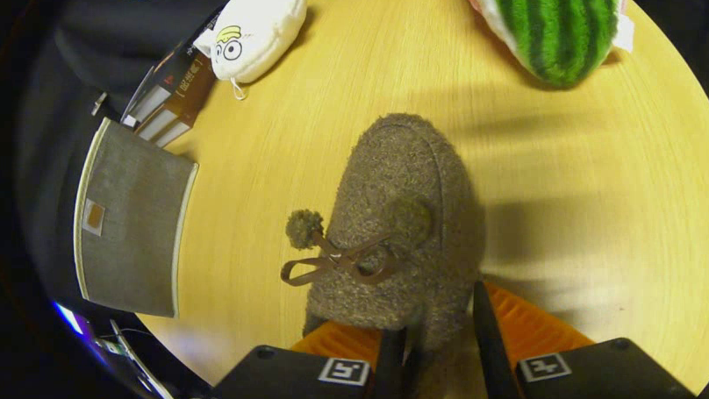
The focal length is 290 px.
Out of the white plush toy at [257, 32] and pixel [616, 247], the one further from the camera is the white plush toy at [257, 32].
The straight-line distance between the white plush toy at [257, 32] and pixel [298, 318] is 38.2 centimetres.
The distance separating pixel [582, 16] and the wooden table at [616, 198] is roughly 14.7 centimetres.
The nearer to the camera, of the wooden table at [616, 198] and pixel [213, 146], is the wooden table at [616, 198].
